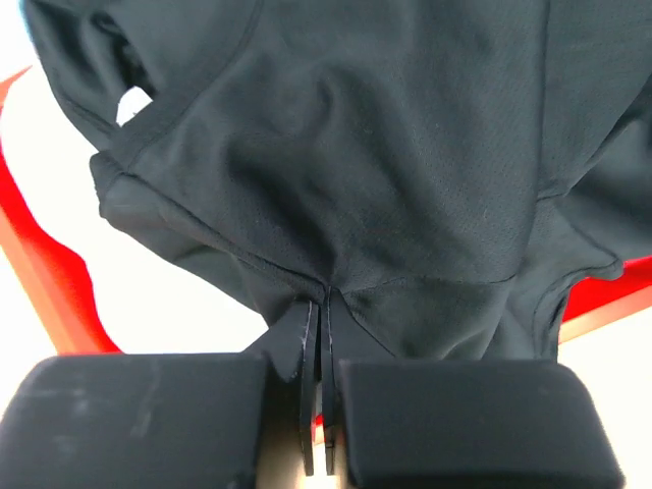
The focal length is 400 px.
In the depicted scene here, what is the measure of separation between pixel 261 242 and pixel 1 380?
37.8 cm

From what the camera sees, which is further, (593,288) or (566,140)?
(593,288)

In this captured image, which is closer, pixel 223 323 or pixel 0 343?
pixel 223 323

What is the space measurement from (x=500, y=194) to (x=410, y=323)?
0.181 ft

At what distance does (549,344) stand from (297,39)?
0.183 m

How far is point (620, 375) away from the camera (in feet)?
1.038

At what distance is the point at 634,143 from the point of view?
0.143 metres

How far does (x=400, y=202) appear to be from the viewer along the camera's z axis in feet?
0.426

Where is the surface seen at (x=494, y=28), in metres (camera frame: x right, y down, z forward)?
(0.050, -0.064, 0.118)

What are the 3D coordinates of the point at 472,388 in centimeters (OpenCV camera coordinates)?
(1.2, 1.2, 3.3)

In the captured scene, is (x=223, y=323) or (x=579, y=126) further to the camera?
(x=223, y=323)

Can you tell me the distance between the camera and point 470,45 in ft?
0.391

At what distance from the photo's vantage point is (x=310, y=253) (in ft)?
0.406

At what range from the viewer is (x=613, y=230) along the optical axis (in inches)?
6.33

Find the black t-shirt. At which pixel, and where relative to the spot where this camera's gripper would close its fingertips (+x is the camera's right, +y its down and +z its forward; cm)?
(388, 183), offset (2.3, -3.7, -2.0)

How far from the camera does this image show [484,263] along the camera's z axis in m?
0.132

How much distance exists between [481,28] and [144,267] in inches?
8.35

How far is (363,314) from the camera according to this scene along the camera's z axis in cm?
14.2
